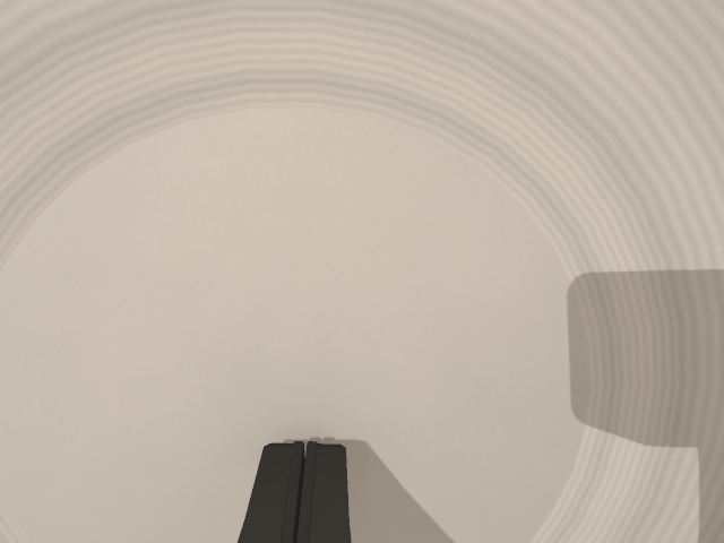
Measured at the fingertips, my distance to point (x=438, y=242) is 2in.
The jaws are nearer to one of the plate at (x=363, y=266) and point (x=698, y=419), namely the plate at (x=363, y=266).
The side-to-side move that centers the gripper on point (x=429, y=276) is 1in to the right.
